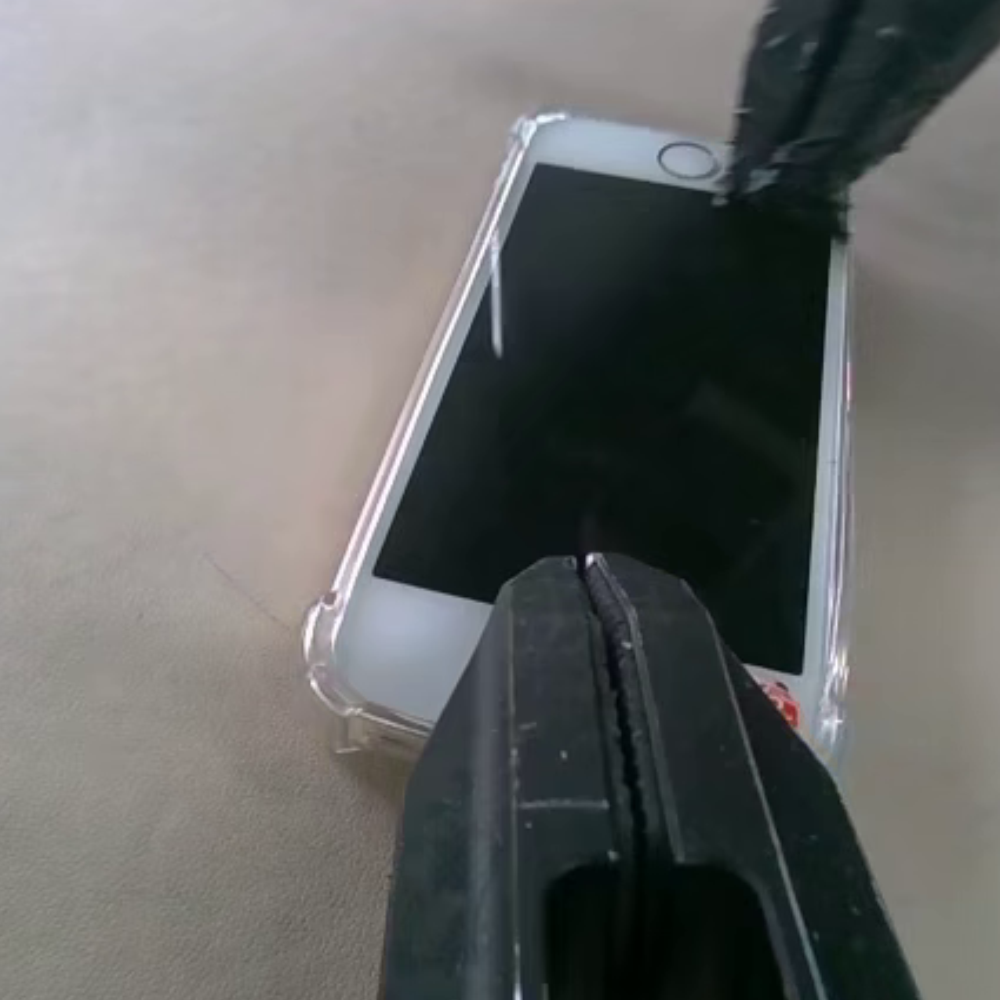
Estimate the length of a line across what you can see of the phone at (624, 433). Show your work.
True size: about 6.2 cm
Edges: (397, 428), (846, 439)
Apparent size = sqrt((846 - 397)^2 + (439 - 428)^2) = 449 px
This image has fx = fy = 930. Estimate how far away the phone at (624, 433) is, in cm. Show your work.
Distance from the camera = focal length * true size / apparent size = 930 * 6.2 / 449 = 12.8 cm
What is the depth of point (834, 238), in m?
0.145
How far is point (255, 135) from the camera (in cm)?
16.3
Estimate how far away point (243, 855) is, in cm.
9.3
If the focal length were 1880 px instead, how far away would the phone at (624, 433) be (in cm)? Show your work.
Distance from the camera = focal length * true size / apparent size = 1880 * 6.2 / 449 = 26.0 cm
